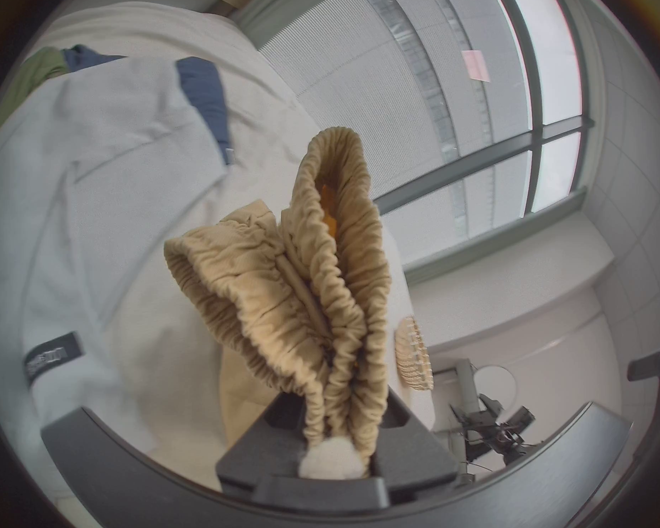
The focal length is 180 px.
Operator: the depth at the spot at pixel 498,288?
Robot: ~1.54 metres
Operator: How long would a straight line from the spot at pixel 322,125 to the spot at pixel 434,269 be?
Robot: ~1.75 metres
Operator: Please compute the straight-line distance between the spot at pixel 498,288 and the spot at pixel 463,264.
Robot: ~0.48 metres
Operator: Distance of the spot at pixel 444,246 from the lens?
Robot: ~1.79 metres
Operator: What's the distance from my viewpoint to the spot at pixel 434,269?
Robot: ~1.86 metres
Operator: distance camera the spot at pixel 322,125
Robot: ~0.94 metres
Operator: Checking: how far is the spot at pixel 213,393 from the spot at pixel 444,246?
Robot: ~2.15 metres
